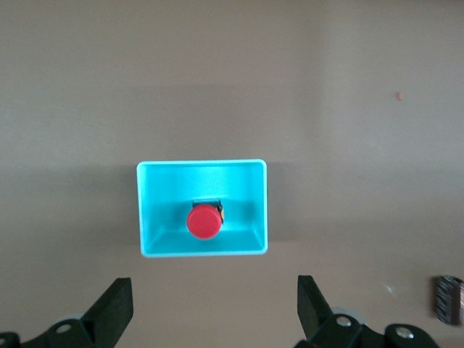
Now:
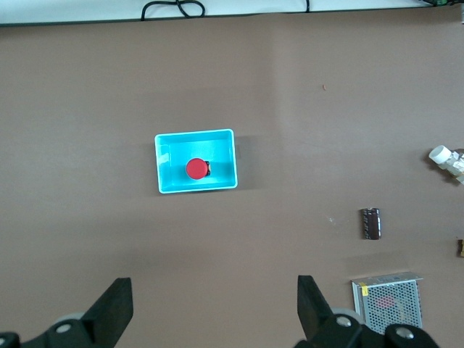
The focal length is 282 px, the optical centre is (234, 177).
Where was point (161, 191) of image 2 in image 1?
[144, 252]
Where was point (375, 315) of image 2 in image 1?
out of view
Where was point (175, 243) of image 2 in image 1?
[163, 315]
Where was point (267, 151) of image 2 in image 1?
[307, 188]
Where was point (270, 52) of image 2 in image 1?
[324, 35]
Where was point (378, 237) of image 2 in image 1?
[461, 323]
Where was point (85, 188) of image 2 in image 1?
[27, 228]
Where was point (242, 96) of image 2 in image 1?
[276, 102]
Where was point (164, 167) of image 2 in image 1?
[151, 210]
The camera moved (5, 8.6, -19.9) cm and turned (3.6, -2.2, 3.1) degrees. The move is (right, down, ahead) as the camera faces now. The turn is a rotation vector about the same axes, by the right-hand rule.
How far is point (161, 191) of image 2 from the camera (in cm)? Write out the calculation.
Same point in image 1: (144, 252)
Lens distortion: small
Corrected for the turn = (144, 252) rotated by (-3.6, 2.2, -3.1) degrees = (159, 275)
Parallax in y = 275 - 191 = 84 px
Pixels from centre = 275 - 177 = 98 px
Depth = (focal length * move down - pixels from centre * move ahead) / parallax = (282 * 8.6 - 98 * (-19.9)) / 84 = (2425.2 - (-1950.2)) / 84 = 4375.4 / 84 = 52.1 cm
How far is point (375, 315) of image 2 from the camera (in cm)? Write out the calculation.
Same point in image 1: out of view, so can't triangulate
Depth ~ 55.9 cm
